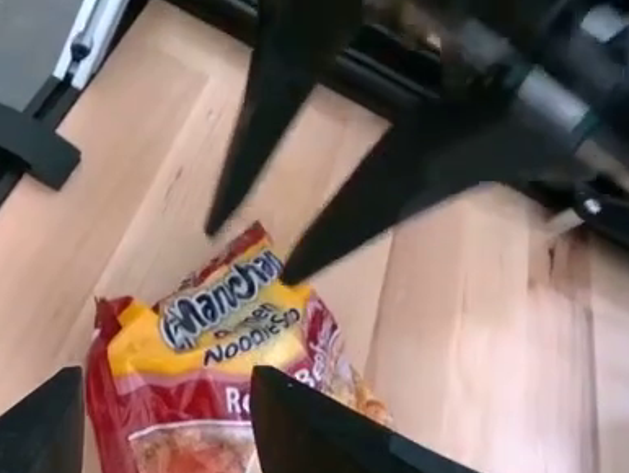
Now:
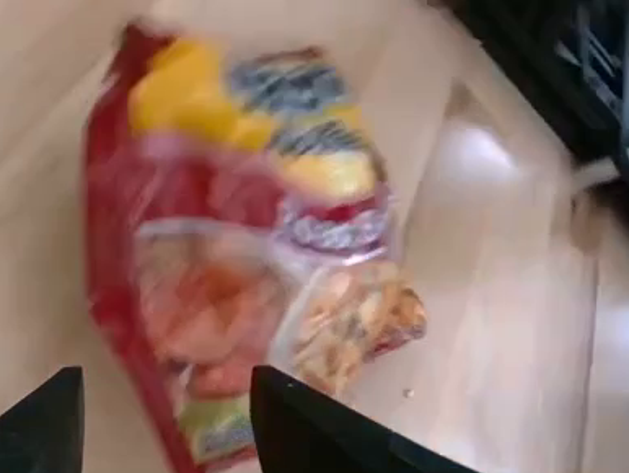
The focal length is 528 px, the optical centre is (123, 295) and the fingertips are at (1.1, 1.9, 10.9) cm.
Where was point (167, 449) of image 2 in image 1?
out of view
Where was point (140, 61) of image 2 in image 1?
[111, 318]
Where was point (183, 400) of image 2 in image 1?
out of view
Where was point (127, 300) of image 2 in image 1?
out of view
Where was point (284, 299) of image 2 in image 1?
[241, 459]
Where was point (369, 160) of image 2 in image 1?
[299, 329]
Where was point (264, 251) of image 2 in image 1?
[218, 433]
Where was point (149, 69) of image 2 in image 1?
[116, 327]
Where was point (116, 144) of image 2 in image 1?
[104, 385]
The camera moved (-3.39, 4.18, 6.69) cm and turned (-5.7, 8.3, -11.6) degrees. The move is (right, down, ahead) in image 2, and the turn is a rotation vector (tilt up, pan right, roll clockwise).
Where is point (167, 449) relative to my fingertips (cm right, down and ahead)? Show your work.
Match in image 1: out of view, so can't triangulate
Depth: about 12.3 cm
Right of the camera = (x - centre x) * depth / focal length = (167 - 123) * 12.3 / 528 = 1.0 cm
Down from the camera = (y - centre y) * depth / focal length = (449 - 295) * 12.3 / 528 = 3.6 cm
Offset = (right, down, depth) - fingertips = (1.0, 3.6, 12.3) - (1.1, 1.9, 10.9) = (-0.1, 1.7, 1.4) cm
Between the fingers? no
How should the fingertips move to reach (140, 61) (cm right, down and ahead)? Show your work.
Match in image 1: (111, 318)
Lens distortion: small
Without the rotation = (111, 318) rotated by (5.7, -8.3, 11.6) degrees = (35, 255)
Parallax in y = 255 - 61 = 194 px
Pixels from centre = 255 - 295 = -40 px
Depth = (focal length * move down - pixels from centre * move ahead) / parallax = (528 * 4.18 - (-40) * 6.69) / 194 = (2207.04 - (-267.6)) / 194 = 2474.64 / 194 = 12.8 cm
Right of the camera = (x - centre x) * depth / focal length = (140 - 123) * 12.8 / 528 = 0.4 cm
Down from the camera = (y - centre y) * depth / focal length = (61 - 295) * 12.8 / 528 = -5.7 cm
Offset = (right, down, depth) - fingertips = (0.4, -5.7, 12.8) - (1.1, 1.9, 10.9) = (-0.7, -7.6, 1.9) cm
Between the fingers? no
